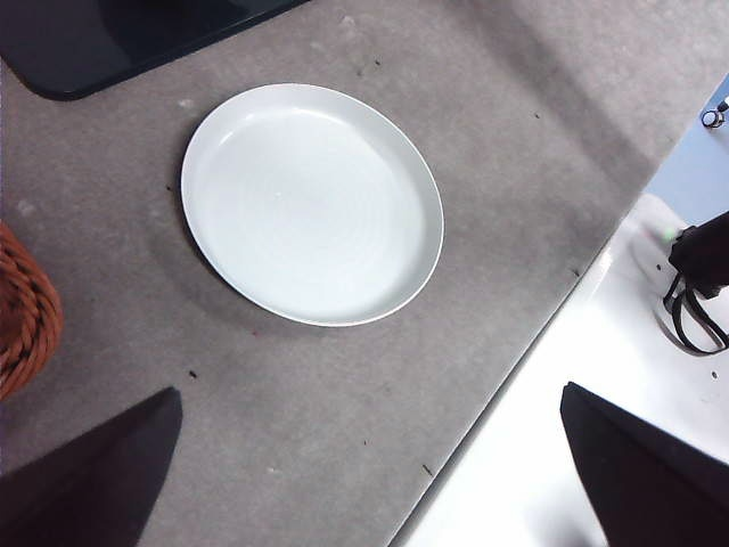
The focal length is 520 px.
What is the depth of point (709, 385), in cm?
46.4
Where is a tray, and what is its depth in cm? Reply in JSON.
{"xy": [68, 47], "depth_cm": 34.3}
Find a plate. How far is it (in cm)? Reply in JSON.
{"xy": [310, 204], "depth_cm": 37.1}
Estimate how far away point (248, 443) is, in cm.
30.3
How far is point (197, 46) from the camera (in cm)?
38.3
